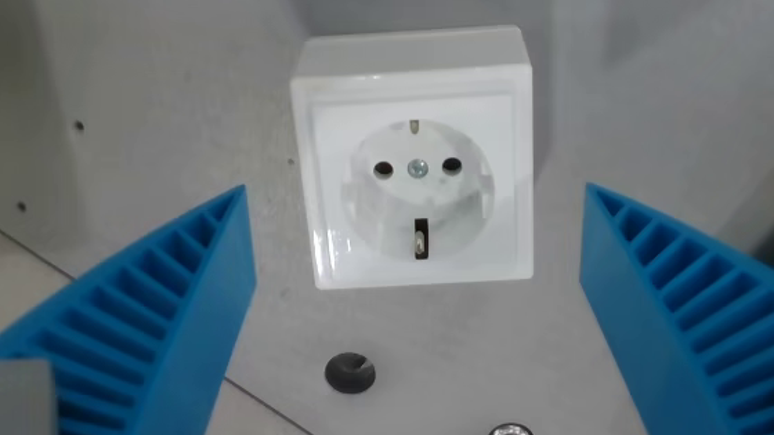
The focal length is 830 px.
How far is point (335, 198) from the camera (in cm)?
21.9
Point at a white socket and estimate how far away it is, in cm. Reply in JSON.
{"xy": [413, 120], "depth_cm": 21.2}
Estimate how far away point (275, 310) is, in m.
0.292
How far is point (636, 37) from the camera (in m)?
0.250
